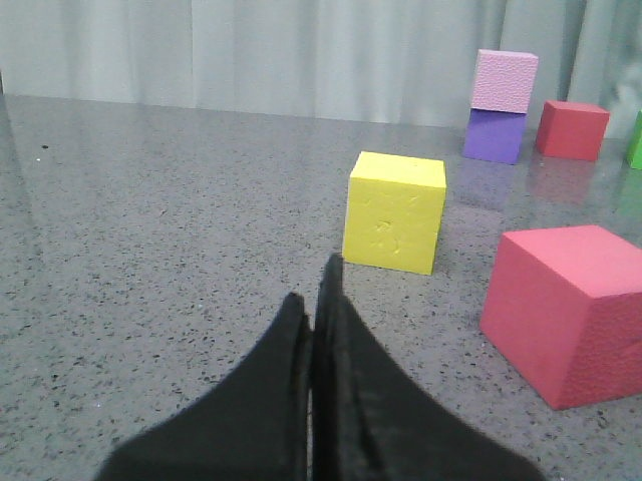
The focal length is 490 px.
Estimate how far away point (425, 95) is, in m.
0.732
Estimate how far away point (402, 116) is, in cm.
74.5
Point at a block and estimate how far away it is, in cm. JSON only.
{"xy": [563, 313], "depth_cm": 21.1}
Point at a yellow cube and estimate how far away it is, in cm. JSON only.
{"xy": [395, 192], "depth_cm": 30.6}
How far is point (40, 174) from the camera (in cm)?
44.8
